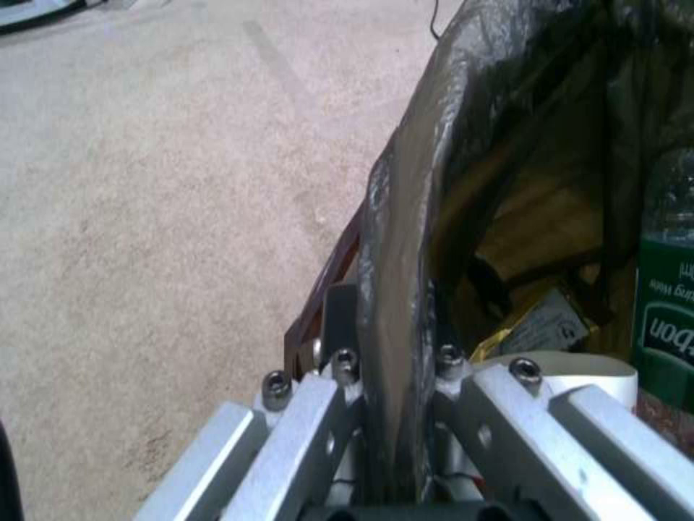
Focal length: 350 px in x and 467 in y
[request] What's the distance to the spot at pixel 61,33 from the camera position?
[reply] 960 mm
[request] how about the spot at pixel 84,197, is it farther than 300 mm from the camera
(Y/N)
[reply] Y
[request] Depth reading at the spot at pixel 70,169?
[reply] 627 mm
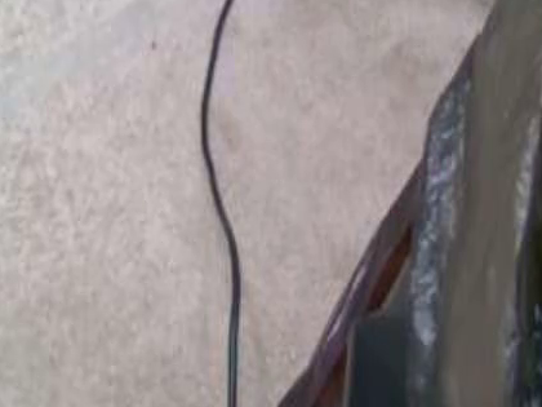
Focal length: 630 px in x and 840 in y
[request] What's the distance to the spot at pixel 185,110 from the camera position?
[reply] 658 mm
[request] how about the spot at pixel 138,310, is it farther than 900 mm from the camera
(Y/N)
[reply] N
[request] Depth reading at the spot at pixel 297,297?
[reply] 505 mm
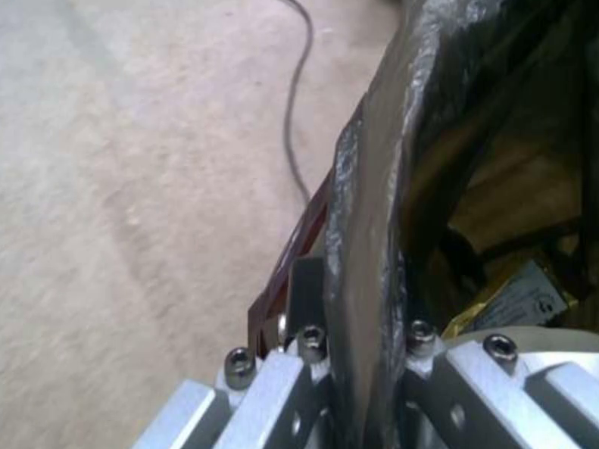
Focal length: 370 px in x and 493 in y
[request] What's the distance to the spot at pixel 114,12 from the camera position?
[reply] 882 mm
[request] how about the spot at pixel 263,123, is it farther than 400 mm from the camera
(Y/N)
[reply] Y
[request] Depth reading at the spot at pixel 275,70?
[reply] 737 mm
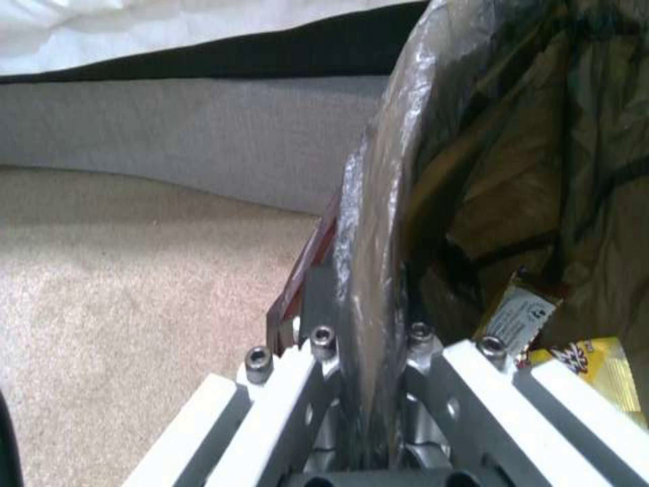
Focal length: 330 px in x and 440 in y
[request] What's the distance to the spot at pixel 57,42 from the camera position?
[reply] 412 mm
